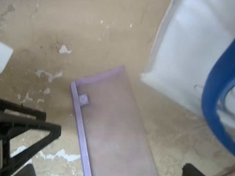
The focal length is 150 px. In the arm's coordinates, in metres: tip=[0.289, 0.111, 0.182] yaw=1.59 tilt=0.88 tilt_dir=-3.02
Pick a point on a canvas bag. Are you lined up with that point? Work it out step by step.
Canvas bag: at (194, 36)
Where the gripper would land if lowered vertically: (121, 163)
Gap right in the image ≈ 0.083 m
Gap up in the image ≈ 0.110 m
Image right, in the arm's axes = (cos(yaw), sin(yaw)) = (cos(1.59), sin(1.59)) = (-0.019, 1.000)
Image up, in the arm's axes = (-sin(yaw), cos(yaw)) = (-1.000, -0.019)
Move = gap right × image right + gap up × image up = 0.083 × (-0.019, 1.000) + 0.110 × (-1.000, -0.019) = (-0.112, 0.081) m
New position = tip + move = (0.289, 0.111) + (-0.112, 0.081) = (0.177, 0.192) m
Distance to move = √((-0.112)² + 0.081²) = 0.138 m
Lined up (within 0.02 m)? 0.138 ≥ 0.02, so no
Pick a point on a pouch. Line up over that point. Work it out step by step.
Pouch: at (117, 139)
Where the gripper would land if lowered vertically: (121, 163)
Gap right in the image ≈ -0.005 m
Gap up in the image ≈ 0.034 m
Image right, in the arm's axes = (cos(yaw), sin(yaw)) = (cos(1.59), sin(1.59)) = (-0.019, 1.000)
Image up, in the arm's axes = (-sin(yaw), cos(yaw)) = (-1.000, -0.019)
Move = gap right × image right + gap up × image up = -0.005 × (-0.019, 1.000) + 0.034 × (-1.000, -0.019) = (-0.034, -0.006) m
New position = tip + move = (0.289, 0.111) + (-0.034, -0.006) = (0.255, 0.105) m
Distance to move = √((-0.034)² + (-0.006)²) = 0.035 m
Lined up before the move (within 0.02 m)? 0.035 ≥ 0.02, so no
